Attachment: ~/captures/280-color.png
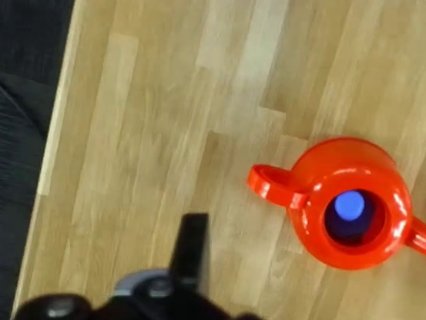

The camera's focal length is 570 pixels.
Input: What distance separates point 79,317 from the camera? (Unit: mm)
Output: 108 millimetres
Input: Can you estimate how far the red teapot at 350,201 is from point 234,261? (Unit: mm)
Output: 159 millimetres
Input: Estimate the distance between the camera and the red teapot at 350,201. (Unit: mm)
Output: 447 millimetres
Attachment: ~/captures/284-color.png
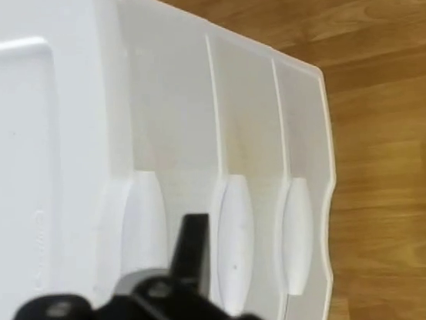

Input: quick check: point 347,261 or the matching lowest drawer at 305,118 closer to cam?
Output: The matching lowest drawer at 305,118
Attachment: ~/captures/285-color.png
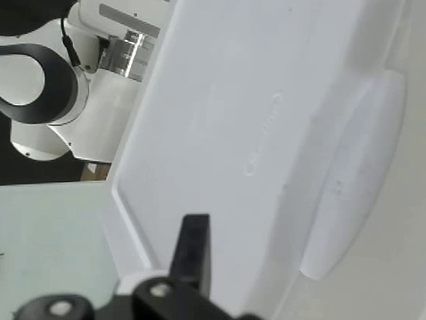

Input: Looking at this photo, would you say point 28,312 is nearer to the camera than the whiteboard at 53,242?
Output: Yes
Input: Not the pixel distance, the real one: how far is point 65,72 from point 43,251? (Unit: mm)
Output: 252 millimetres
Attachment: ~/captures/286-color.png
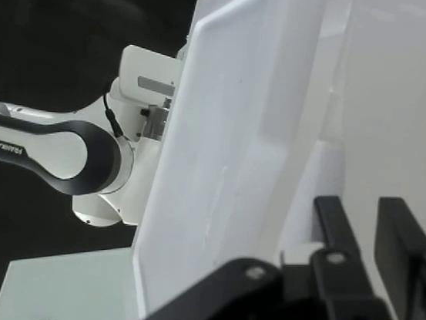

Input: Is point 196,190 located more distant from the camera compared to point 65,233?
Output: No
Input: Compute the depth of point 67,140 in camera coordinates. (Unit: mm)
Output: 791 millimetres
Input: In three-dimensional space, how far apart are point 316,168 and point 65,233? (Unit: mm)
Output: 1982 millimetres
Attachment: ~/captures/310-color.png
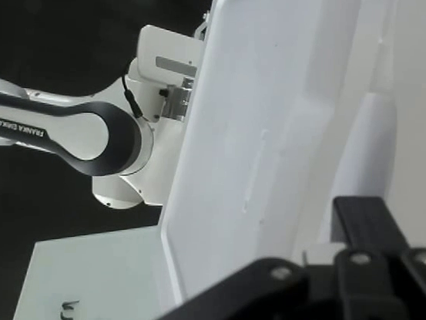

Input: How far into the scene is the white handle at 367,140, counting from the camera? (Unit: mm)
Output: 203 millimetres
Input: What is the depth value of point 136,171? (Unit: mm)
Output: 860 millimetres
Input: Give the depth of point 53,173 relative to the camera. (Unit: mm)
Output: 2045 millimetres
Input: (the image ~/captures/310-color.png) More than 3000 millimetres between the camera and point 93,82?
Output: No
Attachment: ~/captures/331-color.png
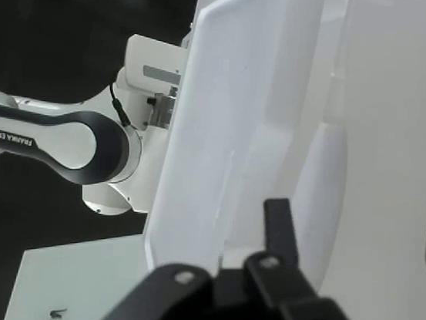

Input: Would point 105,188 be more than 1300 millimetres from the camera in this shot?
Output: No
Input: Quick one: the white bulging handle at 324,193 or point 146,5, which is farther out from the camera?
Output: Point 146,5
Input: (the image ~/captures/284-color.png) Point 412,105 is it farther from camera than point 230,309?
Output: Yes
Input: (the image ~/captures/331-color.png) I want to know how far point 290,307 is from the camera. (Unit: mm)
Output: 100 millimetres
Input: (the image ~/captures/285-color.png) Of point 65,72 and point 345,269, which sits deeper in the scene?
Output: Point 65,72
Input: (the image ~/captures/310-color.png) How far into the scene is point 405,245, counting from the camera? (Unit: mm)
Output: 134 millimetres
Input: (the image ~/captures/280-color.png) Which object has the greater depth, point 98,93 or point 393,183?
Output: Point 98,93
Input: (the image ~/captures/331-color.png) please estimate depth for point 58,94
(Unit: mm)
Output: 2152 millimetres
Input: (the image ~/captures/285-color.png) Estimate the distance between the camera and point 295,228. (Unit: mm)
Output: 222 millimetres
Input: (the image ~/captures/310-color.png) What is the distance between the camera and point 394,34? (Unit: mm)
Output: 212 millimetres
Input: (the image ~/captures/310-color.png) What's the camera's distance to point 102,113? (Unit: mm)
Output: 793 millimetres
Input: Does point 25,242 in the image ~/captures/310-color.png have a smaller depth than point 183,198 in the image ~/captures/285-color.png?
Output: No
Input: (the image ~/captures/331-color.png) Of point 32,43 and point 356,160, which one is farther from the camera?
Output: Point 32,43
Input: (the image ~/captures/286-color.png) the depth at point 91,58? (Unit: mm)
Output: 2158 millimetres
